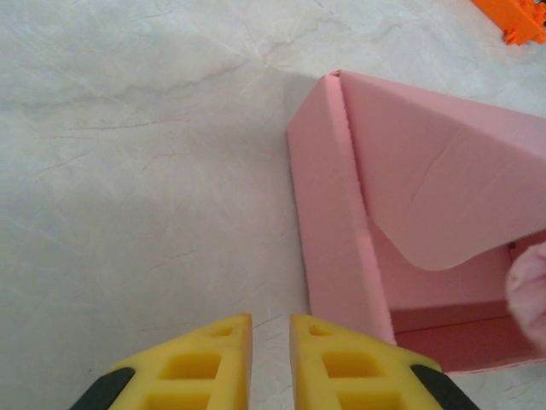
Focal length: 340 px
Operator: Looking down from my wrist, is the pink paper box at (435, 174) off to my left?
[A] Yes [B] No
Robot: B
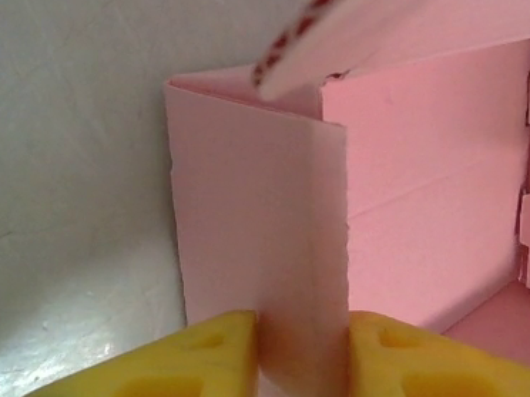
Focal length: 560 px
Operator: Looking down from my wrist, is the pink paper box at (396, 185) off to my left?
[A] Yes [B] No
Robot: B
